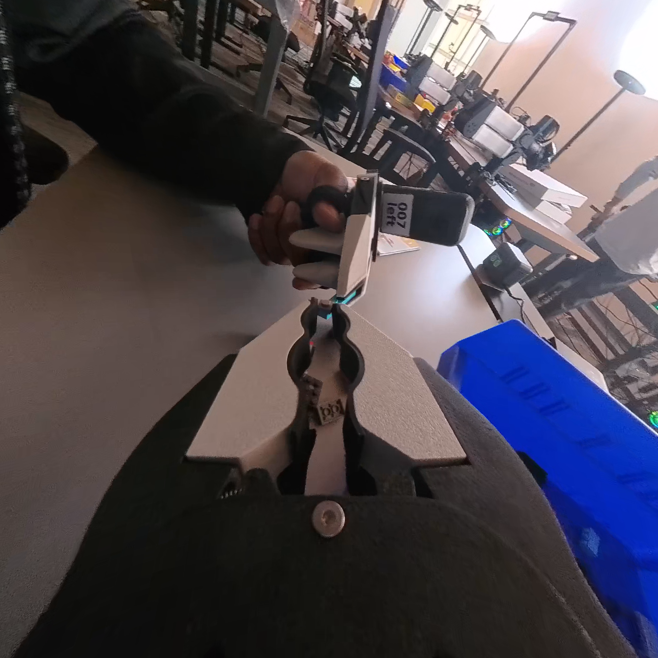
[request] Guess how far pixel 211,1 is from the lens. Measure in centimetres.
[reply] 229.8
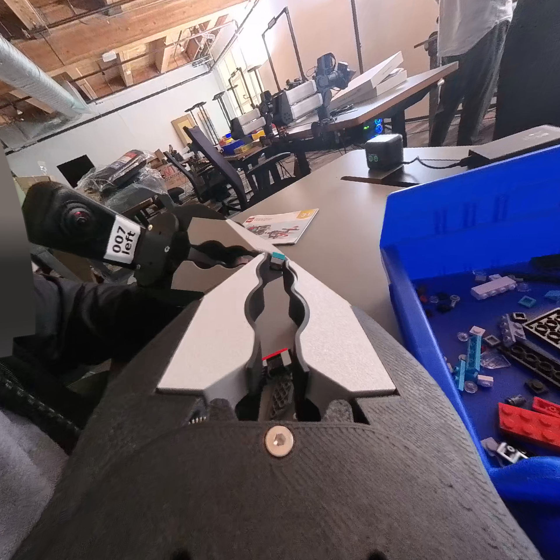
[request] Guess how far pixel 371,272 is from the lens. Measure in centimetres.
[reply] 30.1
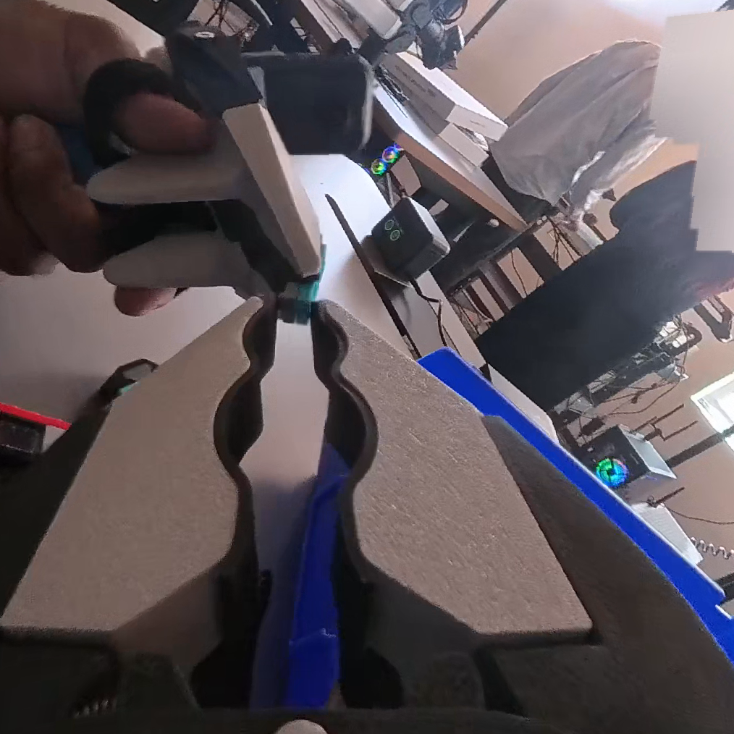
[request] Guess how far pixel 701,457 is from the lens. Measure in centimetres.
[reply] 351.8
